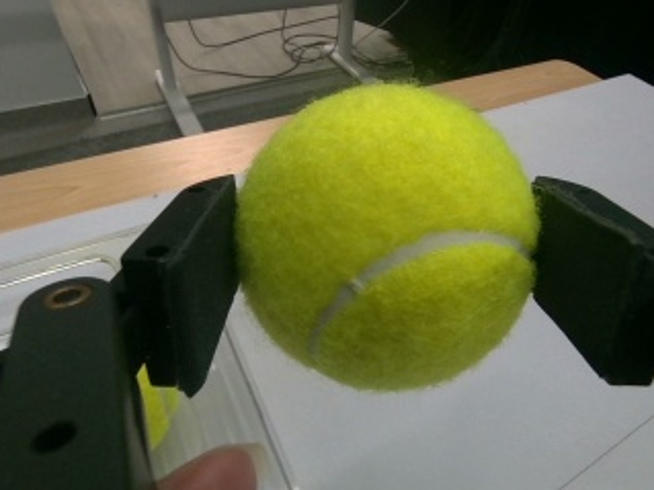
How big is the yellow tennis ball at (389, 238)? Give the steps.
True size ~ 5.6 cm
Edges: (250, 168), (523, 305)
Size in the image = sqrt((523 - 250)**2 + (305 - 168)**2) = 305 px
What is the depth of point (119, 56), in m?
1.938
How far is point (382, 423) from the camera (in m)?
0.232
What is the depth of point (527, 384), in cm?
25.6
